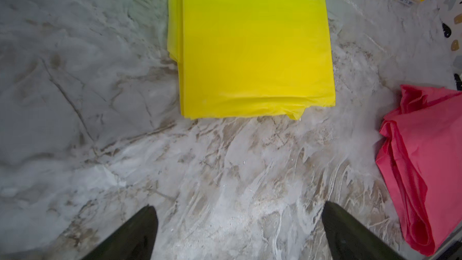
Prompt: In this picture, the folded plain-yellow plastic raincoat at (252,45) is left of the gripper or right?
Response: right

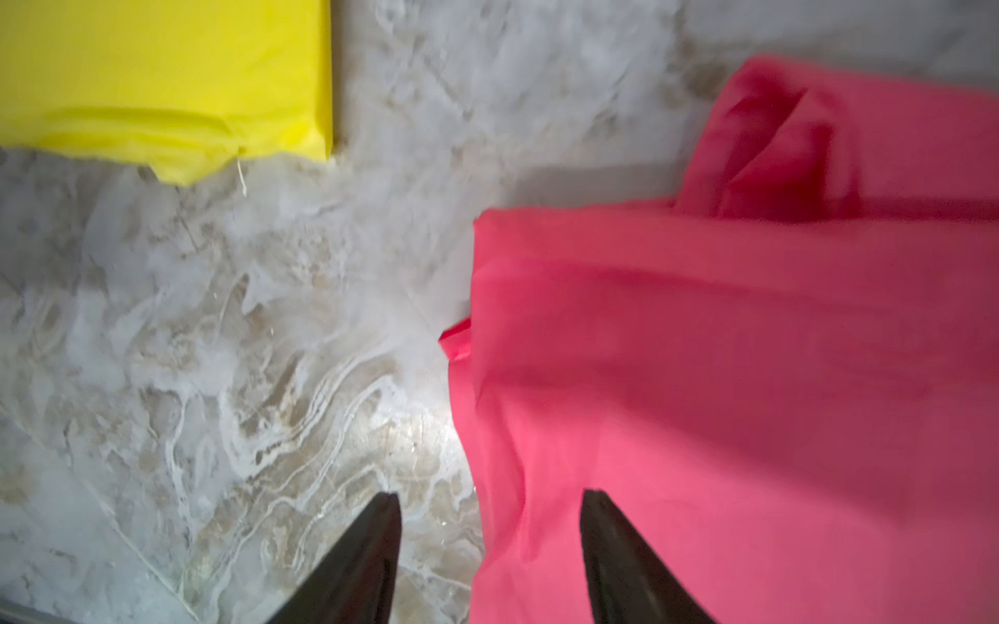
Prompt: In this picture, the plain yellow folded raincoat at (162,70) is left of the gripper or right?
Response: left

